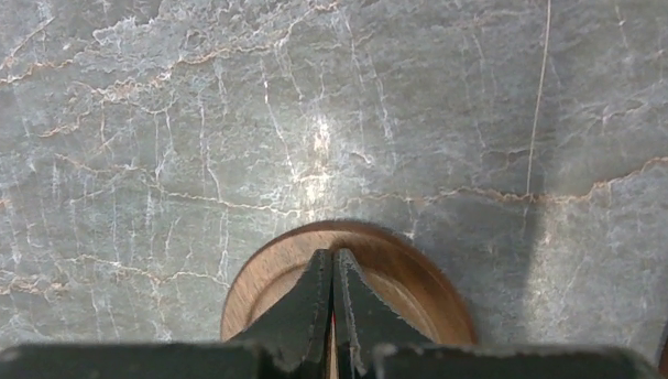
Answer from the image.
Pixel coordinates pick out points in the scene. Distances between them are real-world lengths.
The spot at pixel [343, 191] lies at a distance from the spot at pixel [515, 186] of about 53 millimetres.
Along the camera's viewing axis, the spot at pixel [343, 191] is 157 millimetres out.
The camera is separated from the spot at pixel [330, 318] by 96 millimetres.
